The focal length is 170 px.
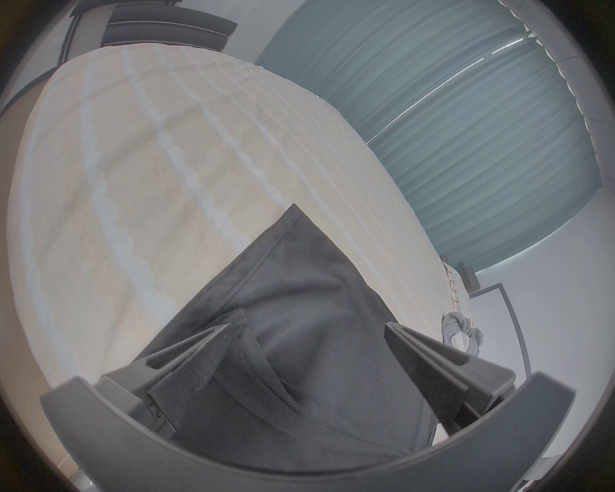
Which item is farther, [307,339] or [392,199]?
[392,199]

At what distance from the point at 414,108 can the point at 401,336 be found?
1.677m

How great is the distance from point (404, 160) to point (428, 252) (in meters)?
0.915

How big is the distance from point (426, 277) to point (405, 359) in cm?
62.3

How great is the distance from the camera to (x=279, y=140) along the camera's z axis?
0.251 m

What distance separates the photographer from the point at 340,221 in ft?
0.867

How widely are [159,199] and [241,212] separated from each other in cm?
7.3

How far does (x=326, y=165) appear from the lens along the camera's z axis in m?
0.329

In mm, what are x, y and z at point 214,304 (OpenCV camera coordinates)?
(-62, 40, 100)

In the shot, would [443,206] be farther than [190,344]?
Yes

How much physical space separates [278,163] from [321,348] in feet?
0.771

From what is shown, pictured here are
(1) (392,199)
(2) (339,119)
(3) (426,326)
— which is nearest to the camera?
(3) (426,326)

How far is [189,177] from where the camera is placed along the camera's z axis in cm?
12.6

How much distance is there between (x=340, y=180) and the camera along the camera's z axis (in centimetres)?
34.3

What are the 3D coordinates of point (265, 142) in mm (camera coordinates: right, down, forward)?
(-63, -157, 223)

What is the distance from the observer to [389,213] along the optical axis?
51.2cm

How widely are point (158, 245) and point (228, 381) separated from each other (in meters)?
0.103

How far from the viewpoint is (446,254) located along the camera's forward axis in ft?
4.731

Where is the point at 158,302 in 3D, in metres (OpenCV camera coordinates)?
(-0.095, 0.036, 0.081)

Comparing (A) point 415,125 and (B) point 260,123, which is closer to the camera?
(B) point 260,123

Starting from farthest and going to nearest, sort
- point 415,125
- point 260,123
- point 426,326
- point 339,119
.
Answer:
point 415,125 > point 339,119 > point 426,326 > point 260,123

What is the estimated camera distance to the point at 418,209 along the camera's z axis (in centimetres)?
137.4

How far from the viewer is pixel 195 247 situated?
0.112 metres
